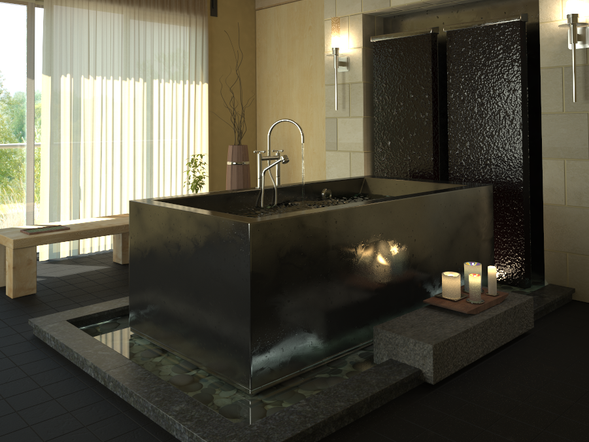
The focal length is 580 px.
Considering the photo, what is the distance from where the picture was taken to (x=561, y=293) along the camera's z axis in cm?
378

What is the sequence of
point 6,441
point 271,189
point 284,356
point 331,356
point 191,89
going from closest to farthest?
point 6,441 → point 284,356 → point 331,356 → point 271,189 → point 191,89

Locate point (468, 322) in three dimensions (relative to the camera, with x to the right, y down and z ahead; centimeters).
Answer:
(86, 50, 291)

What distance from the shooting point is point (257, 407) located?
2499mm

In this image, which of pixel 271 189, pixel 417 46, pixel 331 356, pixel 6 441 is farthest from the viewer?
pixel 417 46

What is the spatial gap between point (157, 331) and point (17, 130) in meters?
2.80

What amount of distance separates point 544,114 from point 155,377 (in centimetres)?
296

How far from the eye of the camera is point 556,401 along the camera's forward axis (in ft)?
8.37

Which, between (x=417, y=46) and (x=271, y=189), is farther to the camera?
(x=417, y=46)

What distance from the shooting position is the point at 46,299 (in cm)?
400

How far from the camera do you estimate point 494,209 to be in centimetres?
424

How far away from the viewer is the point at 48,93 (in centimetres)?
484

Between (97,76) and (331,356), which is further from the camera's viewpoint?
(97,76)

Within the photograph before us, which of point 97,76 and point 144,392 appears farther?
point 97,76

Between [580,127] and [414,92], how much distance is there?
51.5 inches

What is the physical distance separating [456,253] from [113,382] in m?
2.17

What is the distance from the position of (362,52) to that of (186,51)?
187cm

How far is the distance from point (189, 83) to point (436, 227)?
3.32 m

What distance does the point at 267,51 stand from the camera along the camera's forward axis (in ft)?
20.5

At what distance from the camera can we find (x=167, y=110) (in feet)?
18.5

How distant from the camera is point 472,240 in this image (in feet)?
12.4

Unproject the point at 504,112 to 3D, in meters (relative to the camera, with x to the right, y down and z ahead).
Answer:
(1.48, -0.77, 4.07)

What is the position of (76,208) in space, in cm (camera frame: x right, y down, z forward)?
(-195, -11, 516)
